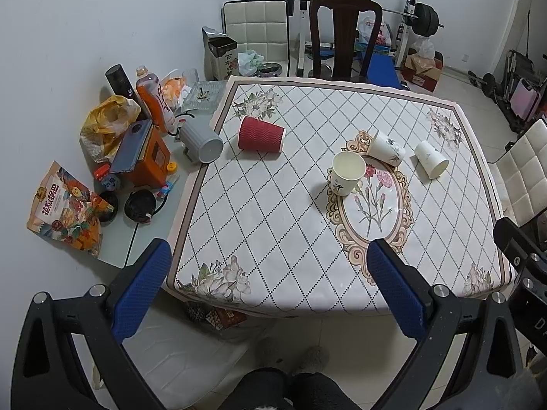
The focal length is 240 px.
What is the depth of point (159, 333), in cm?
51.3
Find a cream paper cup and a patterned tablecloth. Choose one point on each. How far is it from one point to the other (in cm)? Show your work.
Cream paper cup: pixel (348, 173), depth ≈ 46.6 cm
Patterned tablecloth: pixel (266, 218), depth ≈ 51.5 cm
Gap in the image plane ≈ 19.4 cm
Depth gap = 51.5 - 46.6 = 4.9 cm
Distance = √(gap in the image plane² + depth gap²) = √(19.4² + 4.9²) = 20.0 cm
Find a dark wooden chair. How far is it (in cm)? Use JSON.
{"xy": [345, 36], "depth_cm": 115.1}
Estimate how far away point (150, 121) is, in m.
0.543
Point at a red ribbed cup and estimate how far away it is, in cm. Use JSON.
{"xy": [261, 139], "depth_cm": 56.9}
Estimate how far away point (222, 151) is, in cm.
63.0
